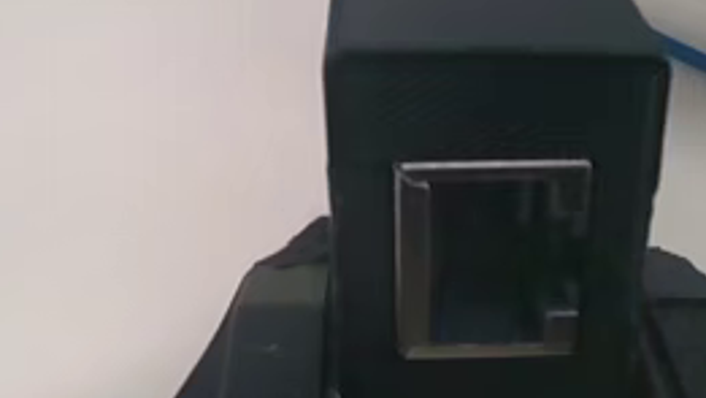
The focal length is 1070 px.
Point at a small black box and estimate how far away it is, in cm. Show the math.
Position in the image: (493, 74)
Edge pixels: (334, 281), (639, 281)
Apparent span = 639 - 334 = 305 px
Actual span ≈ 2.0 cm
Distance = focal length * actual span / apparent span = 1070 * 2.0 / 305 = 7.0 cm
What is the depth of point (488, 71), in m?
0.065
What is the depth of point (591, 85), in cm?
6.5
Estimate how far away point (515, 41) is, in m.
0.066
